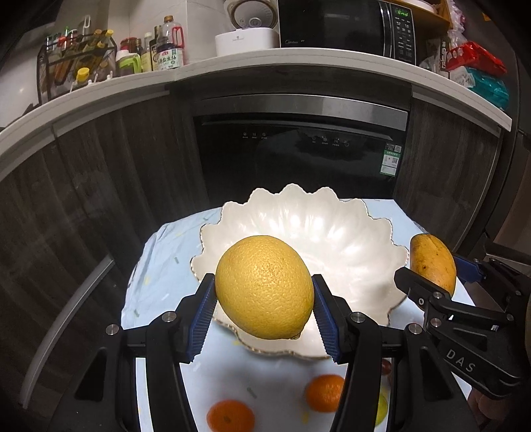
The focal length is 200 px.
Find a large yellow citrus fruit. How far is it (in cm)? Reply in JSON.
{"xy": [263, 285], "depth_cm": 8.9}
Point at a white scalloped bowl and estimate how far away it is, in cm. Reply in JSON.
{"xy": [331, 232], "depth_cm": 33.7}
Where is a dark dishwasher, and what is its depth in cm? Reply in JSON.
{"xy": [298, 150], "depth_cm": 50.0}
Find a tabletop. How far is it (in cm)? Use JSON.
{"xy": [159, 298], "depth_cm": 25.7}
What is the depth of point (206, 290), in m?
0.094
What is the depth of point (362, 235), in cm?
30.7
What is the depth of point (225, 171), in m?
0.624
